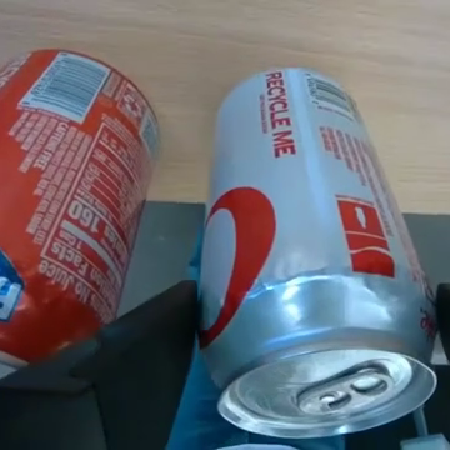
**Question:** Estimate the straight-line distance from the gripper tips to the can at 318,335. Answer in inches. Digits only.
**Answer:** 0.9

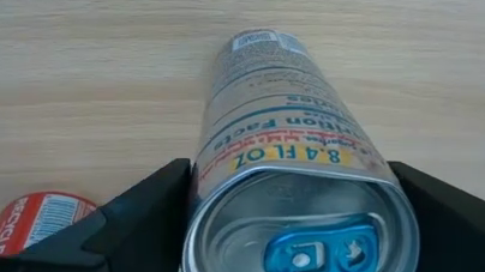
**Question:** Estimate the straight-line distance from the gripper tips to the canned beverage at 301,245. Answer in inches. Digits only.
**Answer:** 1.2

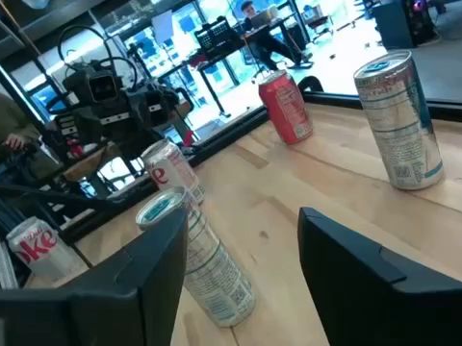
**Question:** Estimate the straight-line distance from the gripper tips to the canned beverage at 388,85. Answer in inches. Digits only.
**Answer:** 9.5

